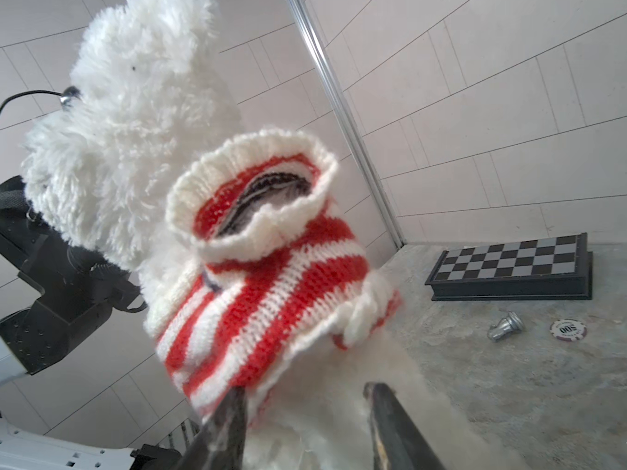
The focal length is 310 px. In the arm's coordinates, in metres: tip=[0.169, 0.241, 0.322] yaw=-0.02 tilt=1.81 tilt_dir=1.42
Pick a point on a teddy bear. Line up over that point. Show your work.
Teddy bear: pixel (202, 202)
Going straight down, the gripper lands at: (298, 404)
Offset right in the image: about -0.001 m
Offset up in the image: about 0.016 m
Image right, in the arm's axes = (cos(yaw), sin(yaw)) = (cos(-0.02), sin(-0.02)) = (1.000, -0.020)
Image up, in the arm's axes = (-sin(yaw), cos(yaw)) = (0.020, 1.000)
Move = offset right * image right + offset up * image up = -0.001 * (1.000, -0.020) + 0.016 * (0.020, 1.000) = (-0.001, 0.016) m
Target = tip + move = (0.169, 0.241) + (-0.001, 0.016) = (0.168, 0.257) m
Length of the move = sqrt((-0.001)^2 + 0.016^2) = 0.016 m
Already lined up (within 0.02 m)? 0.016 < 0.02, so yes
